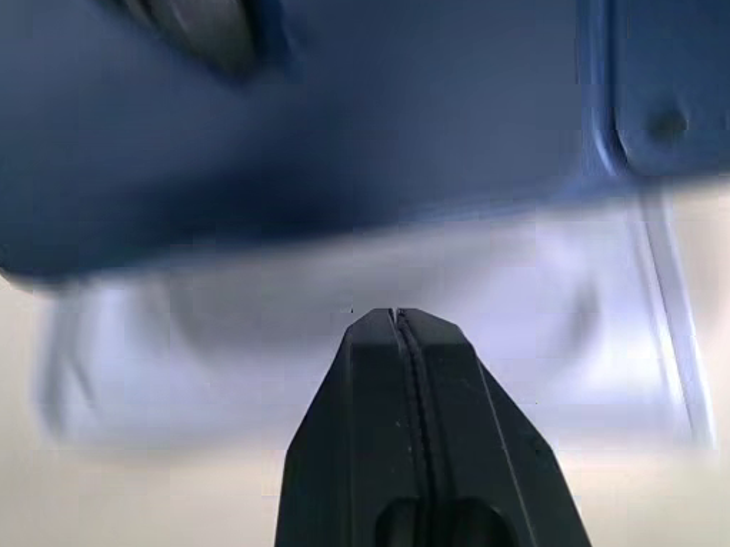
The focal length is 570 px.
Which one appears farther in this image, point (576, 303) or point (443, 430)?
point (576, 303)

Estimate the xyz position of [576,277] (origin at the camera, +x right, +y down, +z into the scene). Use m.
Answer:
(0.066, 0.001, 0.177)

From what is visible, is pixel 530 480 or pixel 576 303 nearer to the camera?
pixel 530 480

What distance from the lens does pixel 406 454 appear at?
61mm

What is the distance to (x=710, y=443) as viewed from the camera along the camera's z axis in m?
0.16

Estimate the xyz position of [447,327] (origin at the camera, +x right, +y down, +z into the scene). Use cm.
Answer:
(1.2, 0.8, 8.5)

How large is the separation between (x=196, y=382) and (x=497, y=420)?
0.10 meters

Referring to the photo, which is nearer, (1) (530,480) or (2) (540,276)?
(1) (530,480)

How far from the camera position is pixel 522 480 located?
6.1 cm

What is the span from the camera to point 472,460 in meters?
0.06

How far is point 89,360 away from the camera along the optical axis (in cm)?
15.1

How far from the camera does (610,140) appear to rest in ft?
0.35

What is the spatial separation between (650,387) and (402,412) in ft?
0.43

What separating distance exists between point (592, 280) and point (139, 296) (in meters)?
0.14

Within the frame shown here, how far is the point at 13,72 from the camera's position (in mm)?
104

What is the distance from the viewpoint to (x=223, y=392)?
0.15 meters

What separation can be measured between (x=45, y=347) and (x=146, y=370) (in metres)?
0.03

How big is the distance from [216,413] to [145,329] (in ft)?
0.10

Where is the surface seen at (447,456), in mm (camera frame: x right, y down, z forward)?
(9, 20, 61)

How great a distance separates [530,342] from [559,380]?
0.045 ft

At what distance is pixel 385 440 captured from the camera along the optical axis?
0.206 feet
